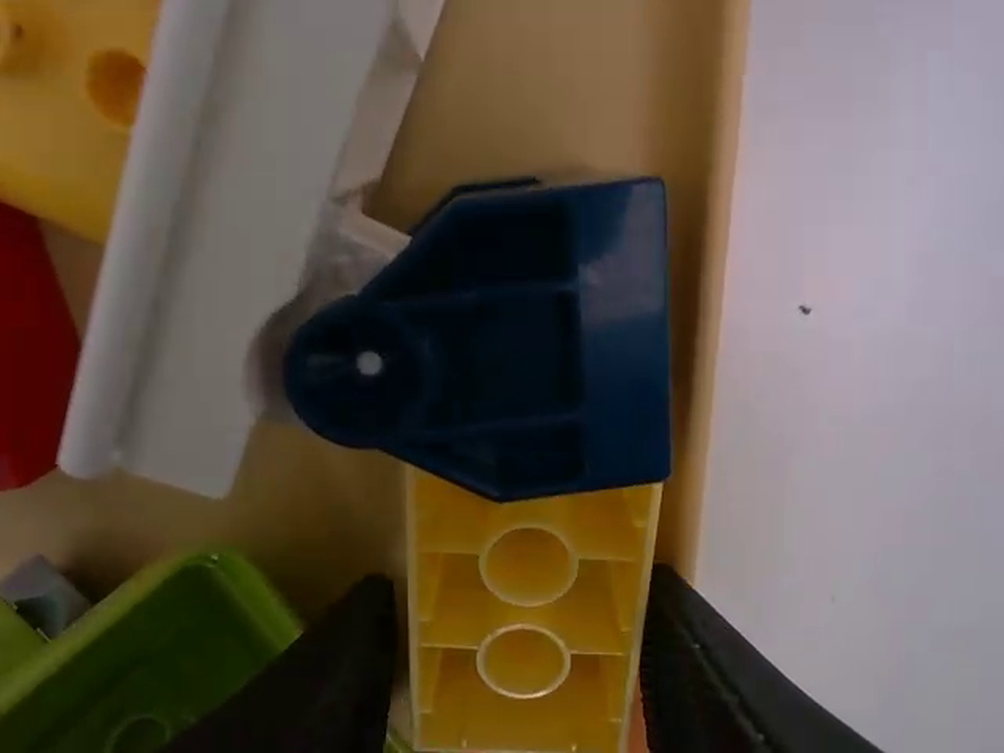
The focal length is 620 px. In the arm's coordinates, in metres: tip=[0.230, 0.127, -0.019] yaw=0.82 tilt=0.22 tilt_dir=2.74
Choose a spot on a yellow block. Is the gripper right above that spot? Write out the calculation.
Yellow block: pixel (526, 629)
Spot straight below the gripper: (518, 604)
Gap right in the image ≈ 0.002 m
Gap up in the image ≈ 0.003 m
Image right, in the arm's axes = (cos(yaw), sin(yaw)) = (cos(0.82), sin(0.82)) = (0.682, 0.731)
Image up, in the arm's axes = (-sin(yaw), cos(yaw)) = (-0.731, 0.682)
Move = gap right × image right + gap up × image up = 0.002 × (0.682, 0.731) + 0.003 × (-0.731, 0.682) = (-0.001, 0.004) m
Goal = tip + move = (0.230, 0.127) + (-0.001, 0.004) = (0.229, 0.131) m
Length of the move = √((-0.001)² + 0.004²) = 0.004 m
Lined up (within 0.02 m)? 0.004 < 0.02, so yes
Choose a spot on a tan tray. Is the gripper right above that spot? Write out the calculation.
Tan tray: pixel (723, 170)
Spot straight below the gripper: (518, 604)
Gap right in the image ≈ 0.029 m
Gap up in the image ≈ 0.064 m
Image right, in the arm's axes = (cos(yaw), sin(yaw)) = (cos(0.82), sin(0.82)) = (0.682, 0.731)
Image up, in the arm's axes = (-sin(yaw), cos(yaw)) = (-0.731, 0.682)
Move = gap right × image right + gap up × image up = 0.029 × (0.682, 0.731) + 0.064 × (-0.731, 0.682) = (-0.027, 0.065) m
Goal = tip + move = (0.230, 0.127) + (-0.027, 0.065) = (0.203, 0.192) m
Length of the move = √((-0.027)² + 0.065²) = 0.070 m
Lined up (within 0.02 m)? 0.070 ≥ 0.02, so no
